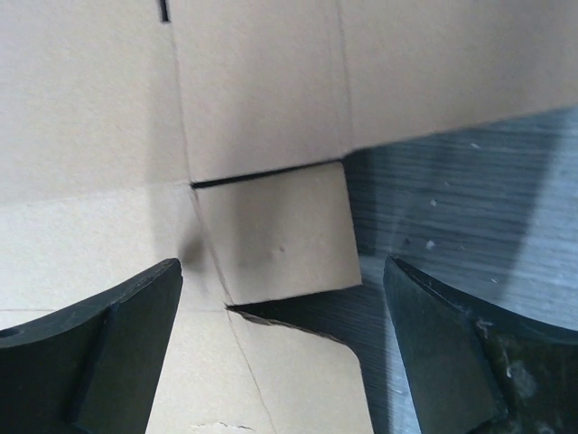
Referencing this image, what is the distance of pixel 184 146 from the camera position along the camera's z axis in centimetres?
14.7

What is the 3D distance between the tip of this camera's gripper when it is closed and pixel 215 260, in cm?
2.8

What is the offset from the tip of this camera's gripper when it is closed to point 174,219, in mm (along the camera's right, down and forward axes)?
(-46, -19, 7)

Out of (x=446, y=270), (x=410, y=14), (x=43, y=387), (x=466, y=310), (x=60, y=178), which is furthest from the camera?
(x=60, y=178)

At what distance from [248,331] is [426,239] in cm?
9.3

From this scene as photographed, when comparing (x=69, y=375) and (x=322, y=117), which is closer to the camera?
(x=69, y=375)

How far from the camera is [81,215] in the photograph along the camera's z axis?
0.17 meters

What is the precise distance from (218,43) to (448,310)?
11.7 cm

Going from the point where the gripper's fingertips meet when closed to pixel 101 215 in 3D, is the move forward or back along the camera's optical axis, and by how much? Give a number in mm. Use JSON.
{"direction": "forward", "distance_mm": 22}

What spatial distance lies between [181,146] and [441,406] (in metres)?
0.13

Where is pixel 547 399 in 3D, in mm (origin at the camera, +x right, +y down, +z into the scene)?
(44, 30, 59)

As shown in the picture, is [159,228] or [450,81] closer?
[450,81]

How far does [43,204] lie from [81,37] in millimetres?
84

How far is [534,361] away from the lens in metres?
0.06

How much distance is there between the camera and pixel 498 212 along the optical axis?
126 mm

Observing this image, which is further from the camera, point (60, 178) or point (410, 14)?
point (60, 178)

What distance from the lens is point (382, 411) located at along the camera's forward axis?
0.18 m

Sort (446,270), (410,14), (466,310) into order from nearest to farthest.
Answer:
(466,310)
(410,14)
(446,270)

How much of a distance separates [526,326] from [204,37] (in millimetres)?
134

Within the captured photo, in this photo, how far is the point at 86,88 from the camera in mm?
156

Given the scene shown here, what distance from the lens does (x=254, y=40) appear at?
0.414ft

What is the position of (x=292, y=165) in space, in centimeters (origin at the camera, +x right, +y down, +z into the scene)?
(0.3, -2.1, 13.5)

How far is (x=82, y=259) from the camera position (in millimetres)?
178

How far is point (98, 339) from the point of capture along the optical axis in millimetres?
85

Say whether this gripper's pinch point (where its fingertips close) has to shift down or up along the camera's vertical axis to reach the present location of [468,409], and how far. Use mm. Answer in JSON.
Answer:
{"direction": "down", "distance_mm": 26}

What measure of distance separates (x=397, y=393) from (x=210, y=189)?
13.3cm

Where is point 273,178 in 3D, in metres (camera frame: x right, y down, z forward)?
(-0.004, -0.016, 0.137)
